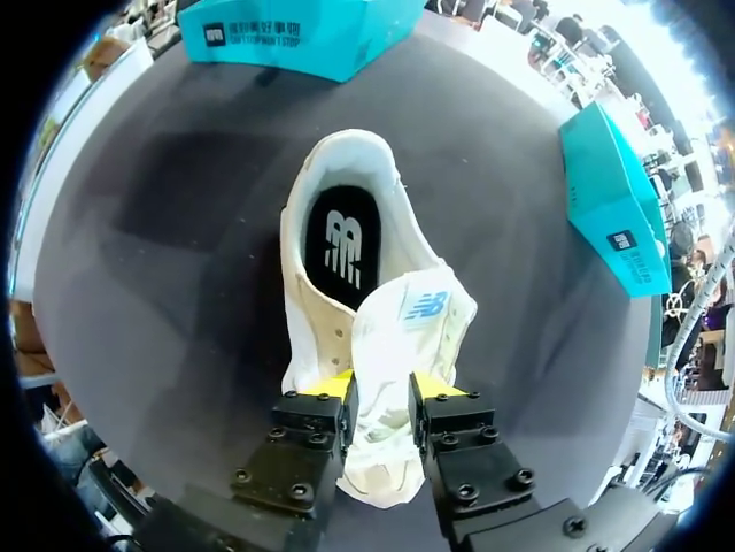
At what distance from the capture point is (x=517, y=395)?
0.811ft

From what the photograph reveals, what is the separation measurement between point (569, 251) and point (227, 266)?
1.502ft

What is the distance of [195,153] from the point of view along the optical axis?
192mm

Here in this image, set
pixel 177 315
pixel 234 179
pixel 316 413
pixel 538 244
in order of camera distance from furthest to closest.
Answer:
pixel 538 244 → pixel 234 179 → pixel 177 315 → pixel 316 413

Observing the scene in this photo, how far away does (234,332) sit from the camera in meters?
0.187

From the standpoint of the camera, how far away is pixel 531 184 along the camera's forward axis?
0.299m

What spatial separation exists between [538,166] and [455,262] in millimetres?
264

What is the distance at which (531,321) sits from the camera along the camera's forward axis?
26.4 cm

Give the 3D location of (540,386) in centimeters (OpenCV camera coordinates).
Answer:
(21.3, 14.2, 25.8)

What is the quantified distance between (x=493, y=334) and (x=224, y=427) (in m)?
0.303

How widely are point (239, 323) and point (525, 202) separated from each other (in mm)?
378

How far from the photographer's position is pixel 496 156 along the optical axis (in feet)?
0.946

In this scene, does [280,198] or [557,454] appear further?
[557,454]

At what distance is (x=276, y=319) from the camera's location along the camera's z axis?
19.8cm

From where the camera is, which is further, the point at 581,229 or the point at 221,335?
the point at 581,229

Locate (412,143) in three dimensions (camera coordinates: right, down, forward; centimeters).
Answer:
(3.5, -16.8, 25.6)

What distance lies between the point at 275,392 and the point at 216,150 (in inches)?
10.70

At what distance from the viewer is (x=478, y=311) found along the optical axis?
24.6 centimetres

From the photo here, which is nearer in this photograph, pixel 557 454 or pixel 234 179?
pixel 234 179

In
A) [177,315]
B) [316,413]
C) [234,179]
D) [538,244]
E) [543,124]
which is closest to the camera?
[316,413]

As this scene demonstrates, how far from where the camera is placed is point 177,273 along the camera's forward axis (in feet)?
0.582

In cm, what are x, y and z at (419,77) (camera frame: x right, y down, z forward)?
(5.7, -33.0, 28.2)
